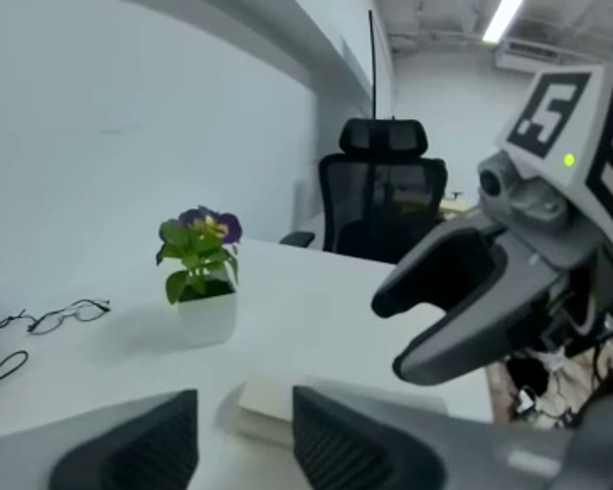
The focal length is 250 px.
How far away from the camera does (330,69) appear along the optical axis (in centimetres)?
122.8

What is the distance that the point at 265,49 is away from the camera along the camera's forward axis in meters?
0.752

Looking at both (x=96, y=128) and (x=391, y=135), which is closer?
(x=96, y=128)

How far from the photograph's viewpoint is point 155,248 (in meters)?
0.481

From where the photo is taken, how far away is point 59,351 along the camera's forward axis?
19.3cm

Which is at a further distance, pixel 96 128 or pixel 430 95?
pixel 430 95

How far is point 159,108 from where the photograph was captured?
0.431 m

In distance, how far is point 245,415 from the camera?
16.4 centimetres

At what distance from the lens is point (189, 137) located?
0.524m

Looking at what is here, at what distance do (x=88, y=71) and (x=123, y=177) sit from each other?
0.664 ft

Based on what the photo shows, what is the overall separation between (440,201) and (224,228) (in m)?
0.977

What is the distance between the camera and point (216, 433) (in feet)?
0.527

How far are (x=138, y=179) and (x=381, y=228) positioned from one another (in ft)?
3.004

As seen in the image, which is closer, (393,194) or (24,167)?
(24,167)

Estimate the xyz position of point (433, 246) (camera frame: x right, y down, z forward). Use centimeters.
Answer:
(9.4, 0.0, 18.9)

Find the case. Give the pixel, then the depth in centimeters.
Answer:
(270, 408), 16.9 centimeters

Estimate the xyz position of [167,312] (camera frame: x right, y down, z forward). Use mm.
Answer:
(-191, 95, 310)

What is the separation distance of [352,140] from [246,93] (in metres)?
0.491
